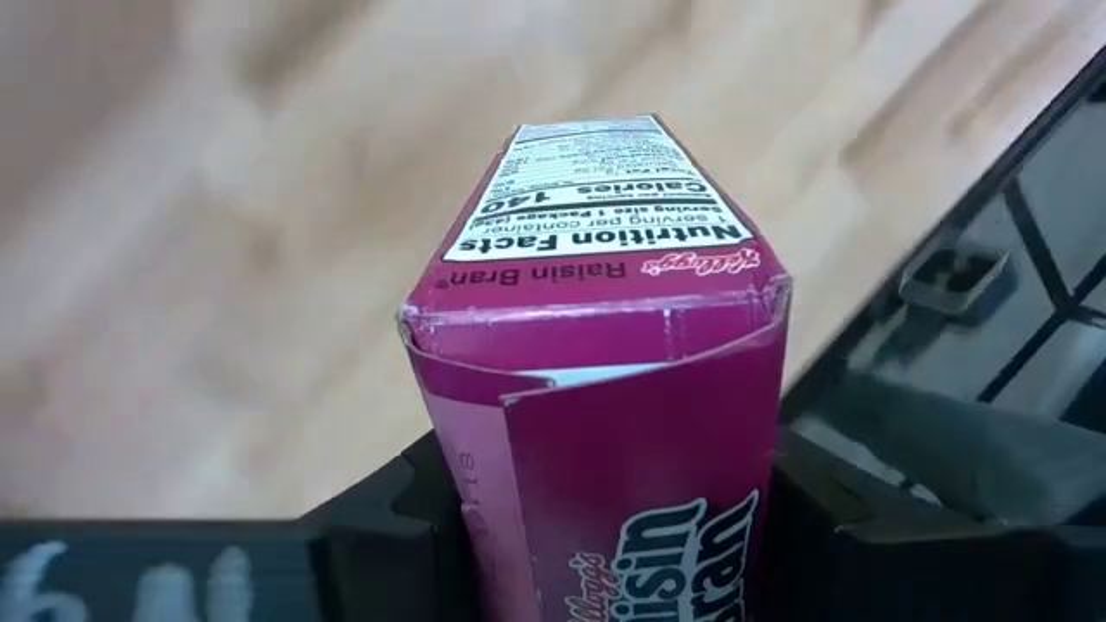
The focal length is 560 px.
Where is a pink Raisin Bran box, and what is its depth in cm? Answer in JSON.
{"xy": [597, 346], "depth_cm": 5.4}
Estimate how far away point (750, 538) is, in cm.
6.8
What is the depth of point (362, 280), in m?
0.259
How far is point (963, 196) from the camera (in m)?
0.357
